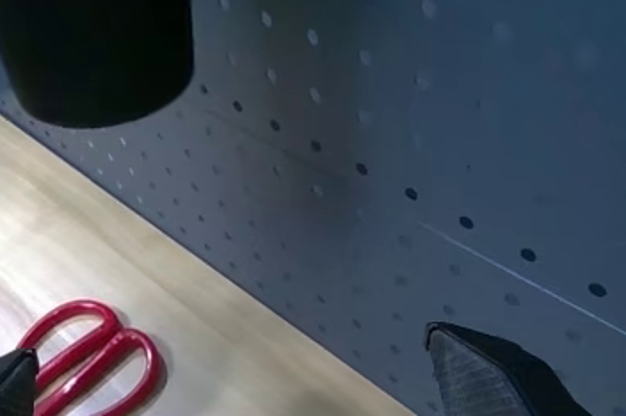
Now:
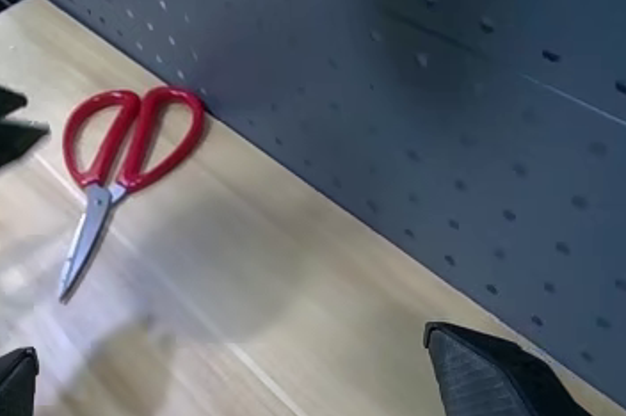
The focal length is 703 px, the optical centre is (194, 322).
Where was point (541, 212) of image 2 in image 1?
[422, 316]
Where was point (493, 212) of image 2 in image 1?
[386, 315]
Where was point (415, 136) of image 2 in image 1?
[317, 250]
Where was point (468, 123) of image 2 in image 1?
[358, 243]
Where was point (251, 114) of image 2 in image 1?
[181, 222]
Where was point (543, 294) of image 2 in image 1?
[433, 383]
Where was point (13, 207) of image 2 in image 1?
out of view
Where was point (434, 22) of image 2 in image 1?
[323, 163]
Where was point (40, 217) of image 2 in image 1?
out of view
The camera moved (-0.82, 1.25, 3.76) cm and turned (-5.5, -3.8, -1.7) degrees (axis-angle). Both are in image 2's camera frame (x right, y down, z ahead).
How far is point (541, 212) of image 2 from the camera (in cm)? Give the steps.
Match in image 1: (422, 316)
Lens distortion: small
Corrected for the turn = (422, 316) rotated by (5.5, 3.8, 1.7) degrees = (477, 255)
Disparity in x = 477 - 541 = -64 px
Pixels from centre = 477 - 194 = 283 px
Depth = (focal length × move right - pixels from centre × move ahead) / disparity = (703 × (-0.82) - 283 × 3.76) / (-64) = (-576.46 - 1064.08) / (-64) = -1640.54 / (-64) = 25.6 cm
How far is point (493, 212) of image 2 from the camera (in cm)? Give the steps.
Match in image 1: (386, 315)
Lens distortion: small
Corrected for the turn = (386, 315) rotated by (5.5, 3.8, 1.7) degrees = (439, 253)
Disparity in x = 439 - 493 = -54 px
Pixels from centre = 439 - 194 = 245 px
Depth = (focal length × move right - pixels from centre × move ahead) / disparity = (703 × (-0.82) - 245 × 3.76) / (-54) = (-576.46 - 921.2) / (-54) = -1497.66 / (-54) = 27.7 cm
